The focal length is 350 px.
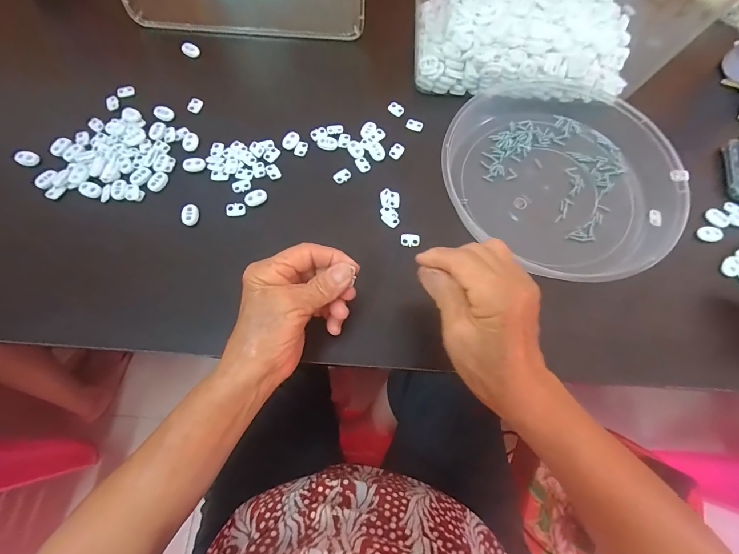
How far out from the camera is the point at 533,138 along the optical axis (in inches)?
15.78

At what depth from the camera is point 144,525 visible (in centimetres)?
25.1

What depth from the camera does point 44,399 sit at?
33.79 inches

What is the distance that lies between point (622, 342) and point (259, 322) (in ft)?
1.094

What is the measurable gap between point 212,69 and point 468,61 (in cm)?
33.0

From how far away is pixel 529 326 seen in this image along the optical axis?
224 millimetres

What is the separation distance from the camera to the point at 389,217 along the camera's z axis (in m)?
0.359

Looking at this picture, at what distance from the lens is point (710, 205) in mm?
375

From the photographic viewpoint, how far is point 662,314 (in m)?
0.348

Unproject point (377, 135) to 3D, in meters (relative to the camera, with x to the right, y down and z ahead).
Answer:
(0.009, -0.161, 0.396)

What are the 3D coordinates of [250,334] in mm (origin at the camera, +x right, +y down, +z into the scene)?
(-83, 40, 242)

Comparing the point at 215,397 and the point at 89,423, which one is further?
the point at 89,423

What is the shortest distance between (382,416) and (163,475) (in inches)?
16.33

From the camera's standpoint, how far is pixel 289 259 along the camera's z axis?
0.267 metres

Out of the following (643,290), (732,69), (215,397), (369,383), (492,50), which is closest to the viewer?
(215,397)

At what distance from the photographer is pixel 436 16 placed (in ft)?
1.459

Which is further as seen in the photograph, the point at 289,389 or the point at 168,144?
the point at 289,389

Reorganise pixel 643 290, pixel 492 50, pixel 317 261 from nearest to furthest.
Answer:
pixel 317 261, pixel 643 290, pixel 492 50

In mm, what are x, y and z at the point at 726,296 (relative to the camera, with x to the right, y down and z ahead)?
(361, 20, 352)

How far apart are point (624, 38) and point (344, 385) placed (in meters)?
0.834

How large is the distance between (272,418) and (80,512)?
0.821 feet

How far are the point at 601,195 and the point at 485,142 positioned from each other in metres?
0.136

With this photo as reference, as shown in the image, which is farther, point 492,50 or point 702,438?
point 702,438
